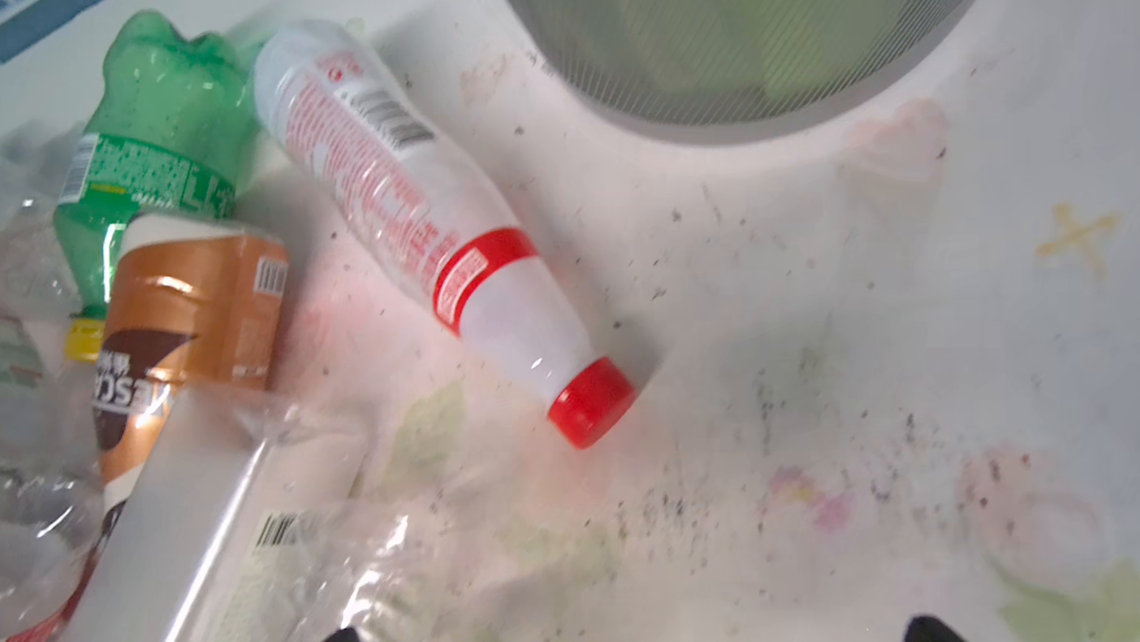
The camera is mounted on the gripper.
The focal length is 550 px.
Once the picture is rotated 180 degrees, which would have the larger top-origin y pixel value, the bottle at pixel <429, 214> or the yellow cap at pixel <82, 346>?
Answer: the bottle
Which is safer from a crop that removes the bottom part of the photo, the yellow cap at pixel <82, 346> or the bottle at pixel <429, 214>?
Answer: the bottle
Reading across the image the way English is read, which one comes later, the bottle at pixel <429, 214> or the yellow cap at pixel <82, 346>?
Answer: the bottle
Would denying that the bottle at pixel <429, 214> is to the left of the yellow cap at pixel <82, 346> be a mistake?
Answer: no
